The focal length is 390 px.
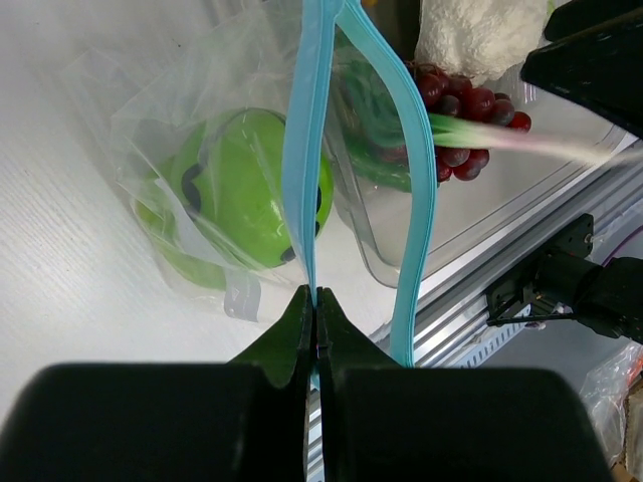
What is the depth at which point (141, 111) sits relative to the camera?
0.252 metres

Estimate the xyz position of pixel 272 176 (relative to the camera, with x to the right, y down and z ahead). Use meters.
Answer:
(-0.024, -0.032, 0.186)

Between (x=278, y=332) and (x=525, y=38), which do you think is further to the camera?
(x=525, y=38)

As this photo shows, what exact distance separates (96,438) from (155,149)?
0.264m

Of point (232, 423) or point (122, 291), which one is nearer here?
point (232, 423)

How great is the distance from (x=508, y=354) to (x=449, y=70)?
445 mm

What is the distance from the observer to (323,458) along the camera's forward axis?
65mm

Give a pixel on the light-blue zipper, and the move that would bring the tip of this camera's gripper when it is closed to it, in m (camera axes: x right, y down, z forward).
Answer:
[306, 151], offset (-0.003, -0.048, -0.028)

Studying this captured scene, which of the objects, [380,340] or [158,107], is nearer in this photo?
[158,107]

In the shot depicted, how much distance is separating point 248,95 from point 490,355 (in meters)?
0.474

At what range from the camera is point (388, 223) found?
36.7cm

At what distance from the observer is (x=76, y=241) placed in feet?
0.855

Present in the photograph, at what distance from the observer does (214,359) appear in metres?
0.343

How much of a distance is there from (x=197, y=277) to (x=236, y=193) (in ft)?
0.422

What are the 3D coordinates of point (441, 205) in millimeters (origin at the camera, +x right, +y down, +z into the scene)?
(121, -40, 401)

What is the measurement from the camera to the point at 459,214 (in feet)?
1.382

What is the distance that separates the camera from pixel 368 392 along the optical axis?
33mm

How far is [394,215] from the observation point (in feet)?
1.209
